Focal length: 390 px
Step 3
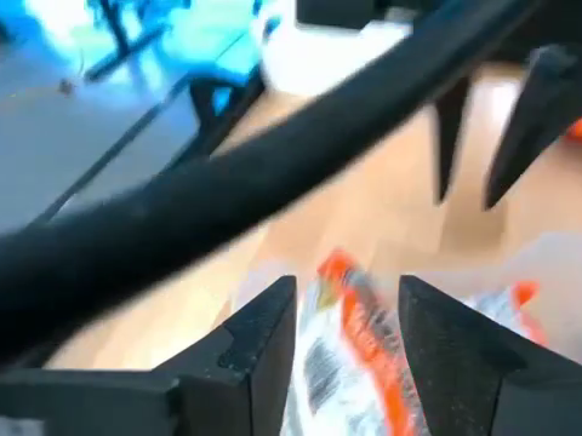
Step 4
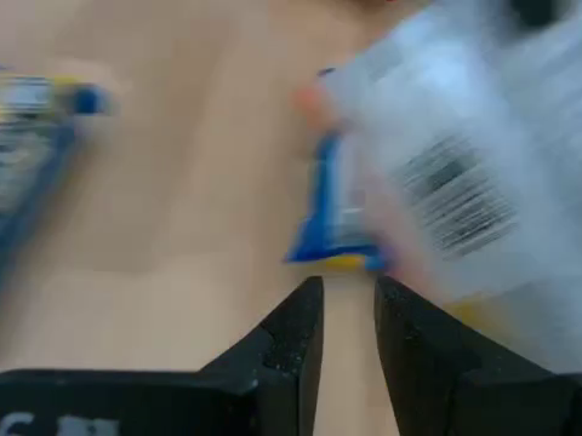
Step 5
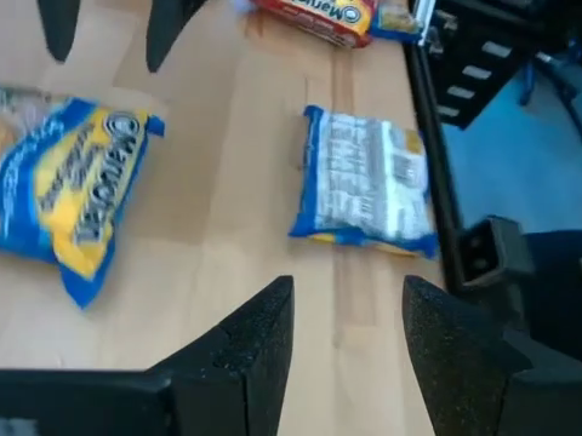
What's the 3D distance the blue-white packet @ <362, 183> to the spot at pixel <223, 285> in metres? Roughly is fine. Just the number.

0.13

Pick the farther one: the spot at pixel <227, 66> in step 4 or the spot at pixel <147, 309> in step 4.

spot at pixel <227, 66> in step 4

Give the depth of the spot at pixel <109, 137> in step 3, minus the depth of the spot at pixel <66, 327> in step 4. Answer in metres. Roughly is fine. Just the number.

1.91

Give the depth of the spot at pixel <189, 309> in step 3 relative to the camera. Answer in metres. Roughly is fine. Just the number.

0.30

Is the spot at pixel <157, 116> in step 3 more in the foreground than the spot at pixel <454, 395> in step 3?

No.

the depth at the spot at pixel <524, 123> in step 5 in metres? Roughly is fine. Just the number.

2.00

